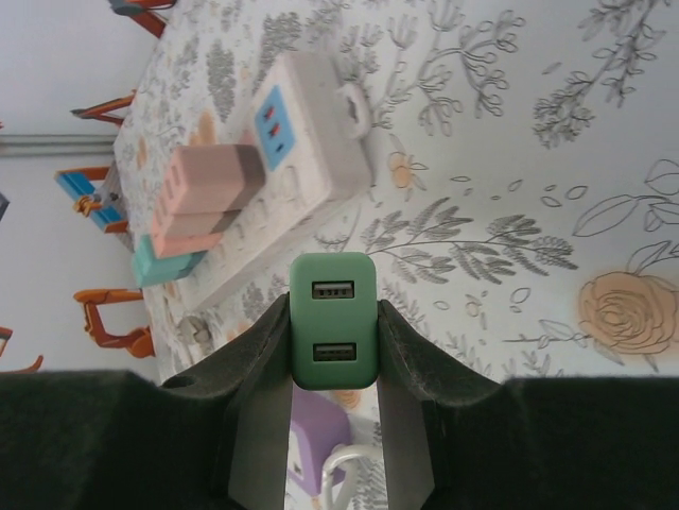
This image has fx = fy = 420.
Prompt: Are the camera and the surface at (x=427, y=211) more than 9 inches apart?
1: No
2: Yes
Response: 1

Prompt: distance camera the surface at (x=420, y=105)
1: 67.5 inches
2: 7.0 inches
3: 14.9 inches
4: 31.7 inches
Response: 2

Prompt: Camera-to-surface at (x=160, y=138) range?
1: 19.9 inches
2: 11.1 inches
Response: 1

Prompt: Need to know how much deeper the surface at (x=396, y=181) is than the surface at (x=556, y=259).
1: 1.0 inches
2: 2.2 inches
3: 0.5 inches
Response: 2

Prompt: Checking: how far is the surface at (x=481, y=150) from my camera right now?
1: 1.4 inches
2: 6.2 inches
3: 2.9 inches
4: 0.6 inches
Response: 2

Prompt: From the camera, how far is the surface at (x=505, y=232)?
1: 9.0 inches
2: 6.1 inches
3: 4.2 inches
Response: 2

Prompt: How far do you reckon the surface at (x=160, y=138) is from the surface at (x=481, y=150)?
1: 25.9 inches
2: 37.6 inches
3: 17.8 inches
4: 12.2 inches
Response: 3

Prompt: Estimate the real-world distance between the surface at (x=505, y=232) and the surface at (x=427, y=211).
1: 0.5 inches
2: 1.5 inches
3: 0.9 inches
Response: 2

